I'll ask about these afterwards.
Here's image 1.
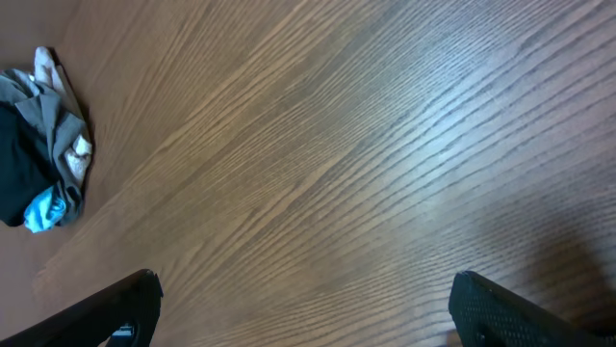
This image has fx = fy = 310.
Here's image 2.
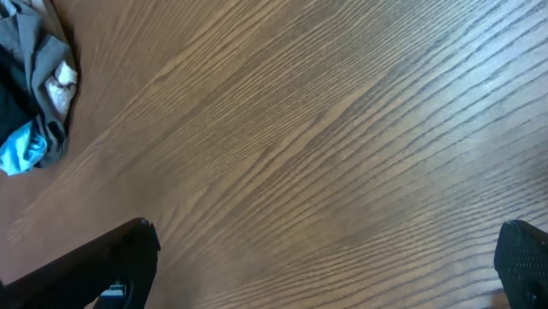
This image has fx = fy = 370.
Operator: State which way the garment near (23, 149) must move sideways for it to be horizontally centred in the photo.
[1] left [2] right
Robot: [2]
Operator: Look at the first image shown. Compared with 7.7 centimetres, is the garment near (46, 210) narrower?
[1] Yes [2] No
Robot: [1]
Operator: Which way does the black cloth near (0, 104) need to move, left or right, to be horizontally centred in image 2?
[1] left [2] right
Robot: [2]
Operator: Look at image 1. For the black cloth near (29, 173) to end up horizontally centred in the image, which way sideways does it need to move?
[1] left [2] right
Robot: [2]
